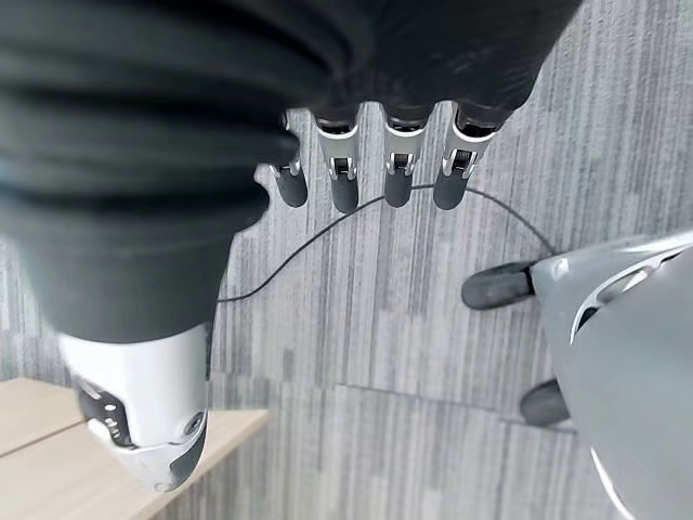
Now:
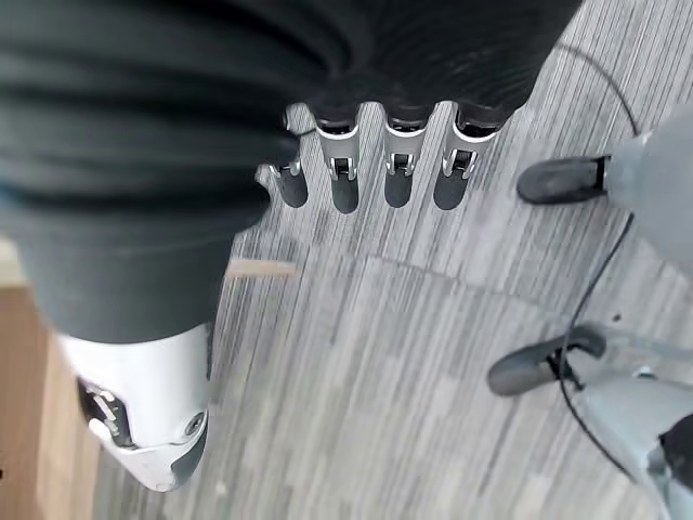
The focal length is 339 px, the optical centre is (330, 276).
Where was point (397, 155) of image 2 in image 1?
on the gripper
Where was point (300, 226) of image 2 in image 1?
[269, 364]
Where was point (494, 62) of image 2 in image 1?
on the gripper
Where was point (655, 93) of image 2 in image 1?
[554, 209]
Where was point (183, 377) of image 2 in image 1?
on the gripper
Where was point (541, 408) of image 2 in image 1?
[523, 504]
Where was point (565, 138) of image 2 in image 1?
[481, 260]
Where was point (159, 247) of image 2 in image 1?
on the gripper
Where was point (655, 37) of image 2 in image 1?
[543, 158]
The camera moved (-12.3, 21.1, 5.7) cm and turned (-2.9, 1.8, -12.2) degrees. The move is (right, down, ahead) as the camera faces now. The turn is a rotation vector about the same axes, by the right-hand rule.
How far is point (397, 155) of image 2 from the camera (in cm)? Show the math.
Match in image 1: it moves with the camera, so can't triangulate
Estimated depth ≈ 15.4 cm
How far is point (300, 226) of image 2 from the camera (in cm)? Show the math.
Match in image 1: (269, 364)
Lens distortion: small
With the camera's turn undone = (269, 364) rotated by (2.9, -1.8, 12.2) degrees = (243, 331)
Disparity in y = 331 − 226 = 105 px
Pixels from centre = 331 − 276 = 55 px
Depth = (focal length × move down − pixels from centre × move ahead) ÷ disparity = (339 × 21.1 − 55 × 5.7) ÷ 105 = (7152.9 − 313.5) ÷ 105 = 6839.4 ÷ 105 = 65.1 cm
